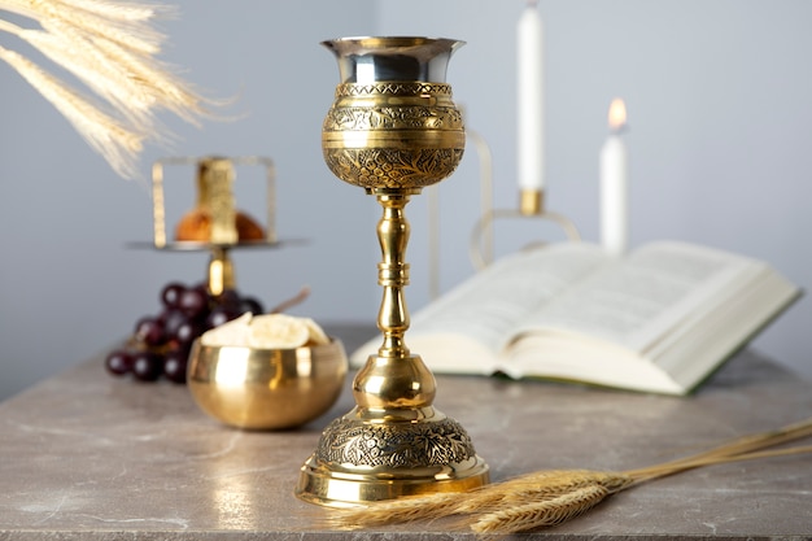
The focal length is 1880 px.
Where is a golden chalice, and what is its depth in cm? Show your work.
Pixel: (393, 166)
Edge pixels: (389, 497), (393, 38)
Apparent size = √((393 - 389)² + (497 - 38)²) = 459 px
True size ≈ 22.7 cm
Depth = focal length × true size / apparent size = 1880 × 22.7 / 459 = 93.0 cm
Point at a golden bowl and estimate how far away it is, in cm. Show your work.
Pixel: (266, 383)
Edge pixels: (188, 385), (343, 382)
Apparent size = √((343 - 188)² + (385 - 382)²) = 155 px
True size ≈ 8.9 cm
Depth = focal length × true size / apparent size = 1880 × 8.9 / 155 = 107.9 cm
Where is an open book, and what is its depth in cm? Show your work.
Pixel: (602, 315)
Edge pixels: (353, 354), (797, 296)
Apparent size = √((797 - 353)² + (354 - 296)²) = 448 px
True size ≈ 31.0 cm
Depth = focal length × true size / apparent size = 1880 × 31.0 / 448 = 130.1 cm
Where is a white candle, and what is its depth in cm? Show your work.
Pixel: (615, 184)
Edge pixels: (615, 99), (615, 254)
Apparent size = 254 - 99 = 155 px
True size ≈ 11.9 cm
Depth = focal length × true size / apparent size = 1880 × 11.9 / 155 = 144.3 cm
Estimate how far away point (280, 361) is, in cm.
107.3
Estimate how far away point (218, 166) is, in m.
1.465
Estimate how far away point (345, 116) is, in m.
0.923
